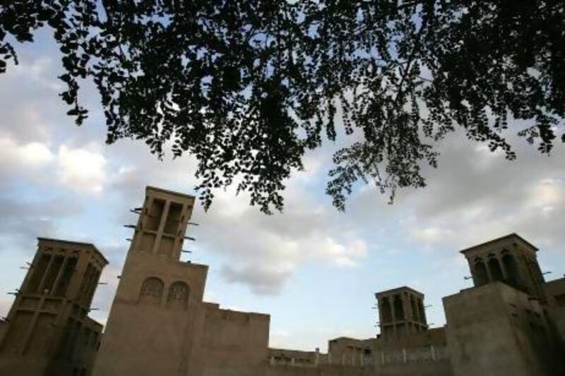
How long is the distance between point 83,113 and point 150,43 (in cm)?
147

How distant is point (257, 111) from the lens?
7113mm

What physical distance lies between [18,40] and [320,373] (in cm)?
2463

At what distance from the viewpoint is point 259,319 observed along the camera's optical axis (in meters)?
25.7

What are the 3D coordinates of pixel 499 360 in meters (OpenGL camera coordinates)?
(12.49, -9.95, -21.84)

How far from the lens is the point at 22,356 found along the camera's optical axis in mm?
28828

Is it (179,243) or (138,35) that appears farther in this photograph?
(179,243)

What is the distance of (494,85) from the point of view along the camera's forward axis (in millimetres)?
7258

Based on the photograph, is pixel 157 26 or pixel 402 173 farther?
pixel 402 173

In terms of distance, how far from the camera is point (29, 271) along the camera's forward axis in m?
32.8

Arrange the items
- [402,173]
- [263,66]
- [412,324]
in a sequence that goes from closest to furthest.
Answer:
[263,66] → [402,173] → [412,324]

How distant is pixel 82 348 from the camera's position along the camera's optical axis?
35281 millimetres

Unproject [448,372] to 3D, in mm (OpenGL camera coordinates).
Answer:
(10645, -11894, -24422)

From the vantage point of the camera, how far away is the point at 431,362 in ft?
84.0

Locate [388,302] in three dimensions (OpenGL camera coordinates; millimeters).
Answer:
(13157, -14257, -47344)

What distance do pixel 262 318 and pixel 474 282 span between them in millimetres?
22369

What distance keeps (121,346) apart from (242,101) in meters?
20.1

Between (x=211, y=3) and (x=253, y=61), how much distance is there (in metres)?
1.19

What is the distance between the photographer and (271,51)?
6.70m

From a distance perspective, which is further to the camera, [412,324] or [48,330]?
[412,324]

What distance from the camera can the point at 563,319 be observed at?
27.5m

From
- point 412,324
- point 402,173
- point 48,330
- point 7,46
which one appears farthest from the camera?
point 412,324

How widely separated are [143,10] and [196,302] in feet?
72.7
